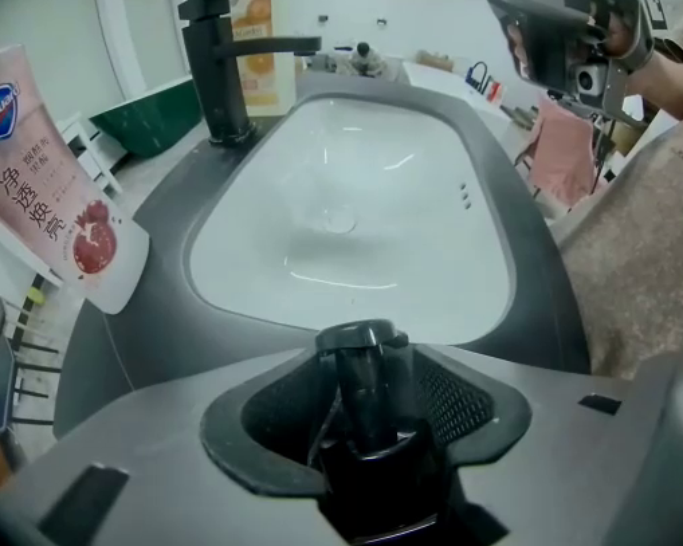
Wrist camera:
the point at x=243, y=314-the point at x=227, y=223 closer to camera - The point at x=243, y=314
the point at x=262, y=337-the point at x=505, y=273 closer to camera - The point at x=262, y=337
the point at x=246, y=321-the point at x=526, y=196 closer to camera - The point at x=246, y=321
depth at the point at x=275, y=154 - 239 mm
